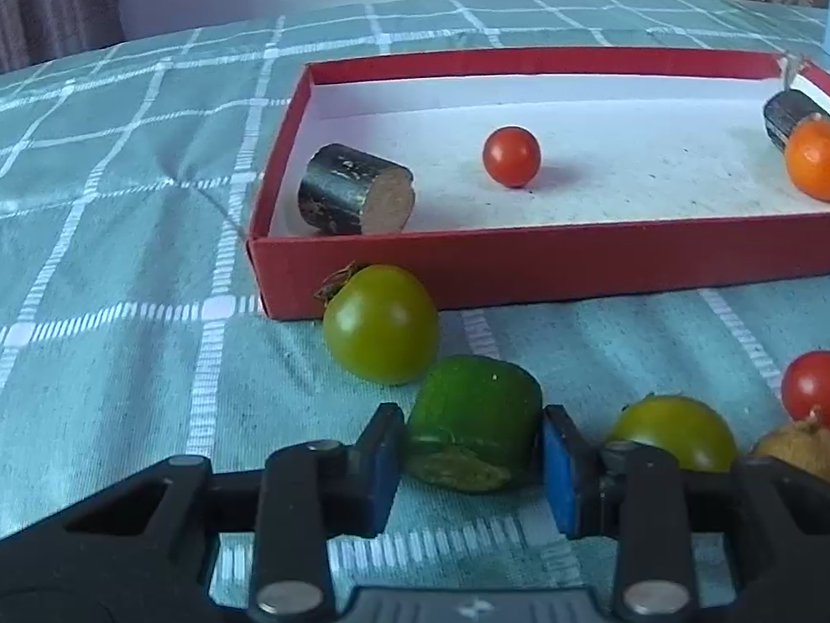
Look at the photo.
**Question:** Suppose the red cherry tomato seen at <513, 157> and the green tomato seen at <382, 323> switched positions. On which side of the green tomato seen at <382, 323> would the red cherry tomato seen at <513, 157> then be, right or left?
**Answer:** Left

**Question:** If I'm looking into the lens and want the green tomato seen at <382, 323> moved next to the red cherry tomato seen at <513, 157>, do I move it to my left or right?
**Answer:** Left

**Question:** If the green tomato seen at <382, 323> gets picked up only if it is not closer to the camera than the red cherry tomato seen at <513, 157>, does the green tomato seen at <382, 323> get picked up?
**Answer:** No

